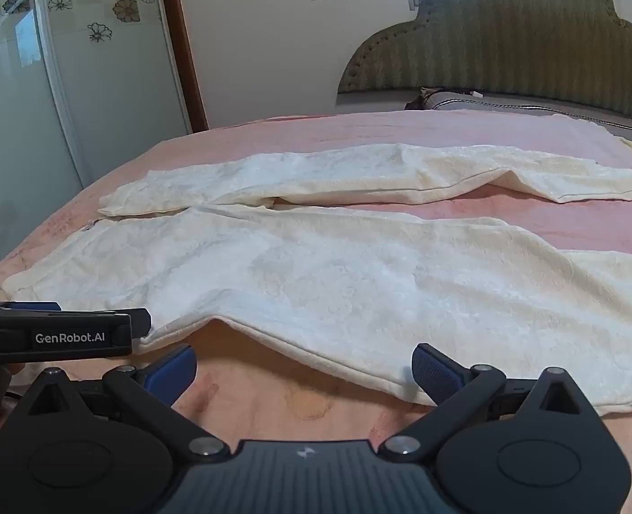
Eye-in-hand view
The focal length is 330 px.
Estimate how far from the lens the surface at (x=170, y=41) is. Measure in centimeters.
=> about 154.5 centimeters
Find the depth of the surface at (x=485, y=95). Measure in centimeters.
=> about 130.6 centimeters
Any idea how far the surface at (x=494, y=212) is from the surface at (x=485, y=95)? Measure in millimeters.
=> about 1398 millimeters
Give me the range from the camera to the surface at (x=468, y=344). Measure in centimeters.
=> about 17.1 centimeters
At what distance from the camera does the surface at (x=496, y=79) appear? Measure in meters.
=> about 1.260 meters
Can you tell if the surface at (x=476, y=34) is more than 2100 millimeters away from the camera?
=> no
